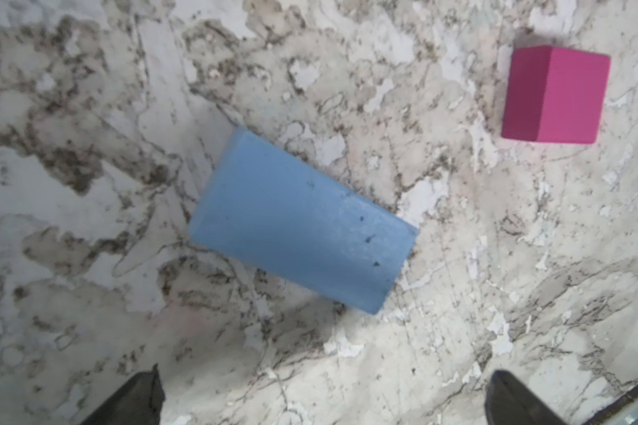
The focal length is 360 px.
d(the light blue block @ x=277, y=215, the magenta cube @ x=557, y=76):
10.1 centimeters
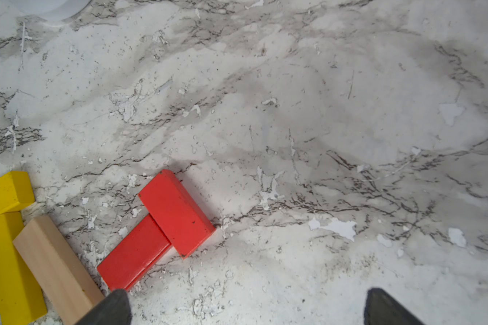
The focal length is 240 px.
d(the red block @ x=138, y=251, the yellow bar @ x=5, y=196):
13.7 centimeters
